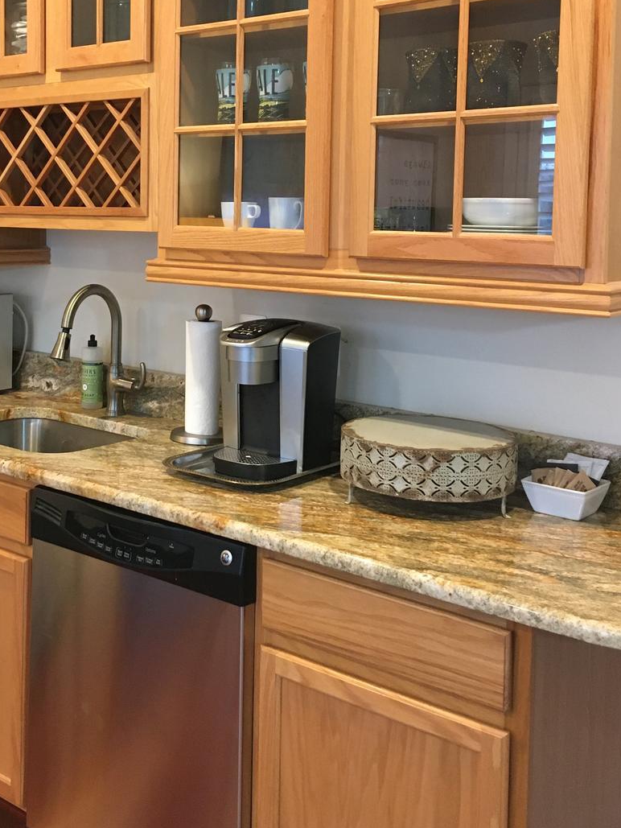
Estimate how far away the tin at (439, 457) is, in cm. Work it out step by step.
Endpoints: (340, 448), (517, 469)
True size ≈ 36.2 cm
Size in the image = √((517 - 340)² + (469 - 448)²) = 178 px
Focal length ≈ 1040 px
Distance = focal length · true size / size in the image = 1040 · 36.2 / 178 = 211.5 cm
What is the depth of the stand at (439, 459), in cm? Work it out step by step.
Endpoints: (339, 451), (516, 467)
True size ≈ 36.0 cm
Size in the image = √((516 - 339)² + (467 - 451)²) = 178 px
Distance = focal length · true size / size in the image = 1040 · 36.0 / 178 = 210.3 cm
